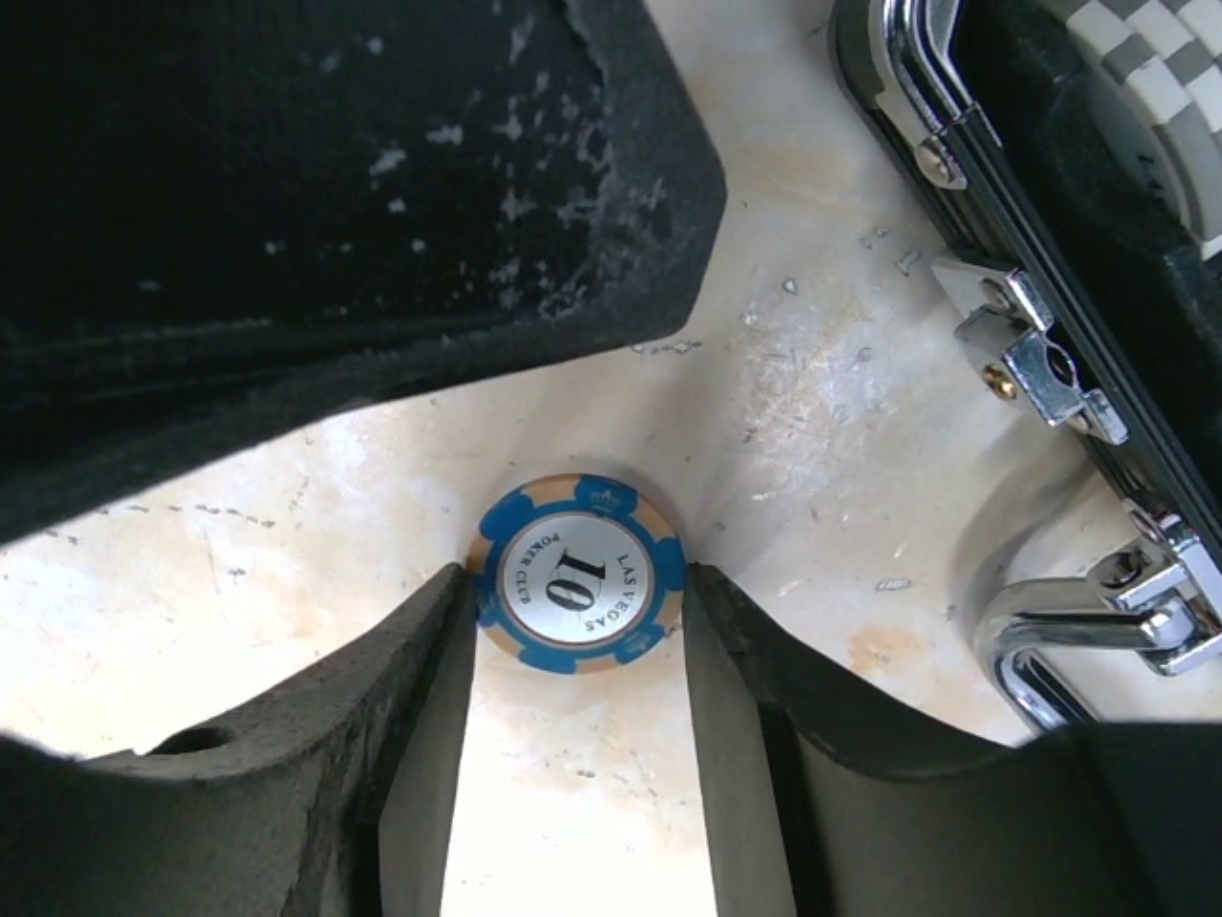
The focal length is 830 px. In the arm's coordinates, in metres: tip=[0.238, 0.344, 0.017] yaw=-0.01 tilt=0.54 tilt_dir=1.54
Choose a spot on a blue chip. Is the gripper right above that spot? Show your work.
Blue chip: at (573, 553)
Spot straight below the gripper: (584, 577)
Error right in the image ≈ -0.001 m
Error up in the image ≈ 0.005 m
Image right, in the arm's axes = (cos(yaw), sin(yaw)) = (cos(-0.01), sin(-0.01)) = (1.000, -0.010)
Image up, in the arm's axes = (-sin(yaw), cos(yaw)) = (0.010, 1.000)
Move = error right × image right + error up × image up = -0.001 × (1.000, -0.010) + 0.005 × (0.010, 1.000) = (-0.001, 0.005) m
Goal = tip + move = (0.238, 0.344) + (-0.001, 0.005) = (0.237, 0.349) m
Distance to move = √((-0.001)² + 0.005²) = 0.005 m
Lined up (within 0.02 m)? 0.005 < 0.02, so yes
